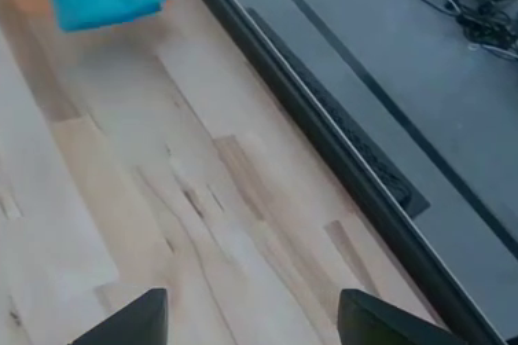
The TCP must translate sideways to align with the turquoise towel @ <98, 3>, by 111mm to the left.
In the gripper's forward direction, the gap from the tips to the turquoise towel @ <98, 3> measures 328mm.
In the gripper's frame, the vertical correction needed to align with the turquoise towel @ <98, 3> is 102mm up.
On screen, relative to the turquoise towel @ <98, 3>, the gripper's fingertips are lower.
